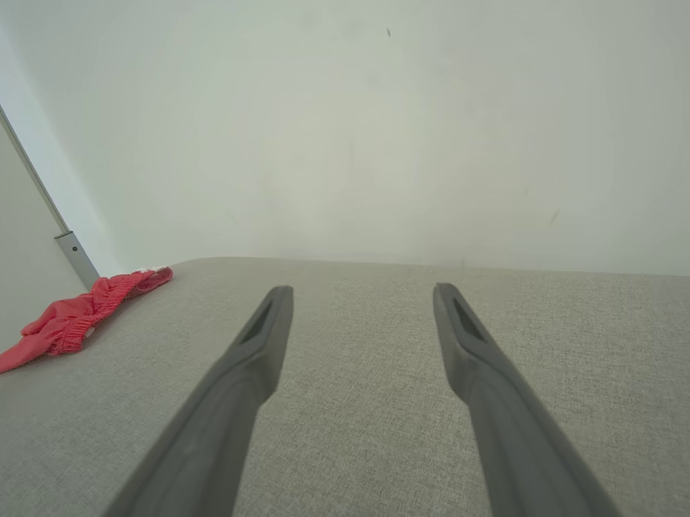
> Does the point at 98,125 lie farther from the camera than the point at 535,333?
Yes
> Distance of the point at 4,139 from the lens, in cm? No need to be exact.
88 cm
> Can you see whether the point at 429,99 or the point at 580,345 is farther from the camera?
The point at 429,99
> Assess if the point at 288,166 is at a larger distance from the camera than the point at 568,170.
Yes
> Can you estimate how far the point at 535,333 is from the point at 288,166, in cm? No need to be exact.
49 cm
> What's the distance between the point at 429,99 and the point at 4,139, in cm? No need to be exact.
101 cm
